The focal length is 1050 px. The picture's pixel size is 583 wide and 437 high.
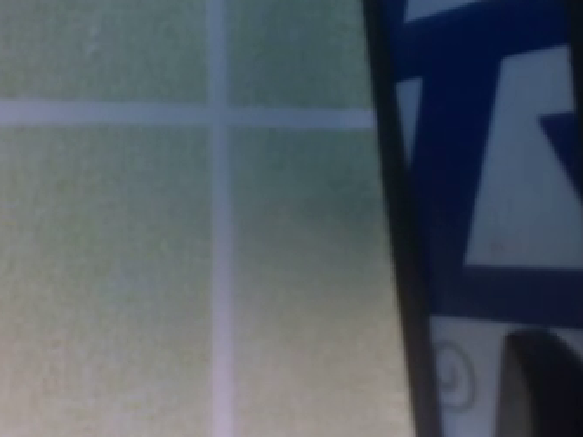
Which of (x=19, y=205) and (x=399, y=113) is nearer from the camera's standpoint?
(x=19, y=205)

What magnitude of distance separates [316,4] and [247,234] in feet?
0.106

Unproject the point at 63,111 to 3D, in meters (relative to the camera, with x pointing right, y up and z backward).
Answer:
(-0.026, 0.012, -0.121)

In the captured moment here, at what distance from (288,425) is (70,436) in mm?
29

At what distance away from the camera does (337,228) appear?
140 mm

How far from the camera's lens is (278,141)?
136mm

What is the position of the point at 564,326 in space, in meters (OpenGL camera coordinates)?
(0.031, -0.012, -0.120)

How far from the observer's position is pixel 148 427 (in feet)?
0.412

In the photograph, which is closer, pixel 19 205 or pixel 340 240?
pixel 19 205

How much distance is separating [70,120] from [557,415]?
6.3cm

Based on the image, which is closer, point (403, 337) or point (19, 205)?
point (19, 205)

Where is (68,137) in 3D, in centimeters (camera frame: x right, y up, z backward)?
(-2.6, 0.9, -12.1)

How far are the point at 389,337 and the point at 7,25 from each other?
2.55 inches

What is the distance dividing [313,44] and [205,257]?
32mm

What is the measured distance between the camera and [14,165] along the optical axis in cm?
11.8

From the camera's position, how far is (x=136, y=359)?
12.5cm

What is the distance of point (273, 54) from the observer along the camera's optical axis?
13.5cm

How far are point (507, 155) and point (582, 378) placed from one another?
3.3cm

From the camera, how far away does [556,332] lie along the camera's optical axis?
0.121 m

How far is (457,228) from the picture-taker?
132 mm

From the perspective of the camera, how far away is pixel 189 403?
129 mm
